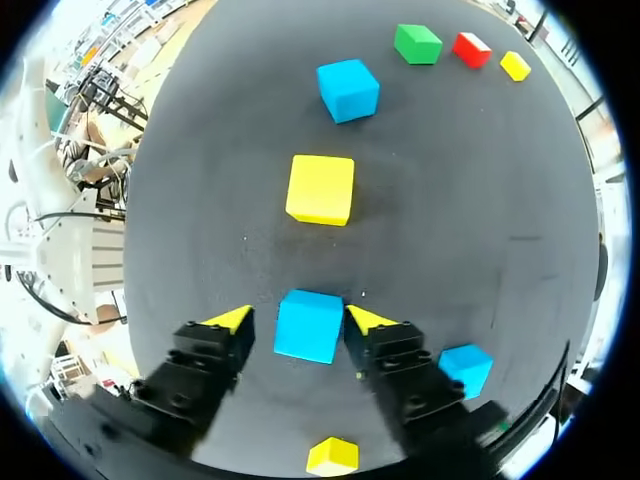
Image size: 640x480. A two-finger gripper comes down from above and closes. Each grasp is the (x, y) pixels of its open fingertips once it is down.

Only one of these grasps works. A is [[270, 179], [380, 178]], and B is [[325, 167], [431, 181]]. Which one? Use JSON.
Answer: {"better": "A", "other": "finger_hits_object"}

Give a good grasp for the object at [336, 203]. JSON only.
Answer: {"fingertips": [[280, 196], [369, 199]]}

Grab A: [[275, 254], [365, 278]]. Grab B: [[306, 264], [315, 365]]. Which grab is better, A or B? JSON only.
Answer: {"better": "B", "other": "misses"}

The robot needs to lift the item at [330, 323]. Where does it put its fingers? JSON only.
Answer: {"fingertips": [[268, 310], [357, 324]]}

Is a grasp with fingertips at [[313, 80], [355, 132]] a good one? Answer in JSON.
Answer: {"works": true}

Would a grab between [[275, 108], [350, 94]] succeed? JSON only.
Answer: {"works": false, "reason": "finger_hits_object"}

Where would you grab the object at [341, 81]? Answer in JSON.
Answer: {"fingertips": [[310, 108], [381, 91]]}

